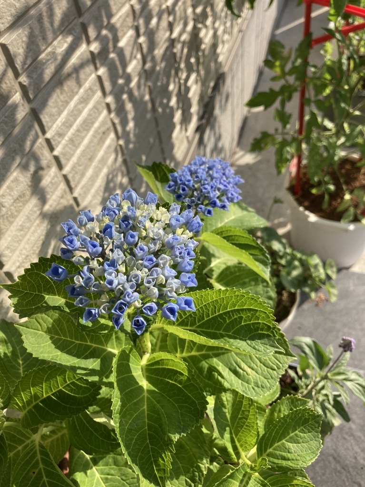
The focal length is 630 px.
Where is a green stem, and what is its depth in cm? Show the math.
Position in the image: (321, 378)
Endpoints: (302, 397), (343, 350)
Span in pixels = √((343 − 302)² + (397 − 350)²) = 62 px
Real span ≈ 8.4 cm
Depth = focal length × real span / span in pixels = 630 × 8.4 / 62 = 85.4 cm
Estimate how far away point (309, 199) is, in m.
1.149
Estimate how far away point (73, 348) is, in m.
0.601
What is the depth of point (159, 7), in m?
0.898
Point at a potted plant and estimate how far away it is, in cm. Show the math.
Position in the image: (324, 379)
Endpoints: (303, 336), (343, 420)
Span in pixels = √((343 − 303)² + (420 − 336)²) = 93 px
Real span ≈ 12.6 cm
Depth = focal length × real span / span in pixels = 630 × 12.6 / 93 = 85.4 cm
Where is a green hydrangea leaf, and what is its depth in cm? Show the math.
Position in the image: (227, 322)
Endpoints: (159, 316), (279, 329)
Span in pixels = √((279 − 159)² + (329 − 316)²) = 121 px
Real span ≈ 11.5 cm
Depth = focal length × real span / span in pixels = 630 × 11.5 / 121 = 59.9 cm
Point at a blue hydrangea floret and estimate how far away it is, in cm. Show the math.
Position in the image: (130, 259)
Endpoints: (51, 278), (197, 243)
Span in pixels = √((197 − 51)² + (278 − 243)²) = 150 px
Real span ≈ 13.6 cm
Depth = focal length × real span / span in pixels = 630 × 13.6 / 150 = 57.1 cm
